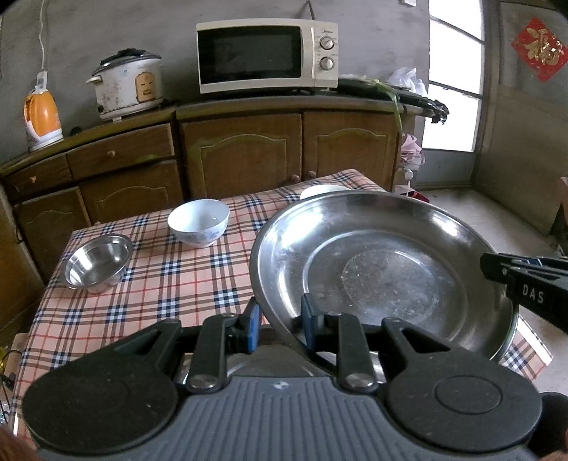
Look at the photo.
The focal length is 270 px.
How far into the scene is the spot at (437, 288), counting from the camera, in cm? 18.6
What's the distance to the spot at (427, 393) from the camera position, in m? 0.049
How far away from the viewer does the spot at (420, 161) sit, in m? 1.079
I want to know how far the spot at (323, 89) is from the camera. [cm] 90.7
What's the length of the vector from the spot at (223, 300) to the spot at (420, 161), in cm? 110.1
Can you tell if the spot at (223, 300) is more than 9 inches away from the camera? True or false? true
